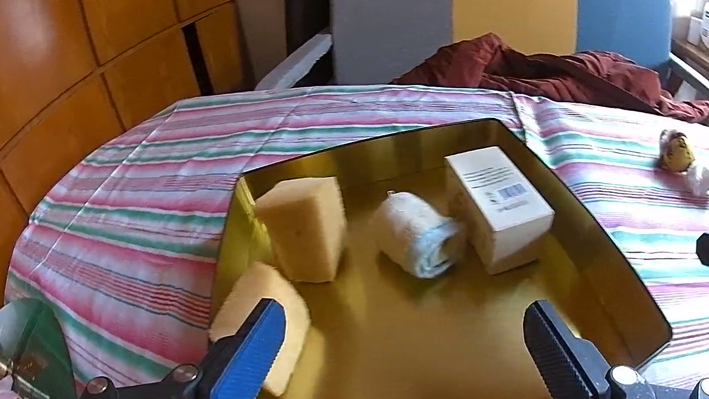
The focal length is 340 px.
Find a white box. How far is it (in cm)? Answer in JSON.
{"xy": [503, 207], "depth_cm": 24.6}
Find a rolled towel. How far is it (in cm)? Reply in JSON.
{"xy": [419, 232], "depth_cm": 25.0}
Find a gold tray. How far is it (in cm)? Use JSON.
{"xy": [600, 240], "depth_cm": 22.0}
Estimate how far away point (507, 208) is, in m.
0.244
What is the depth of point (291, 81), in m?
0.745
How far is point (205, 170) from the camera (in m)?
0.420
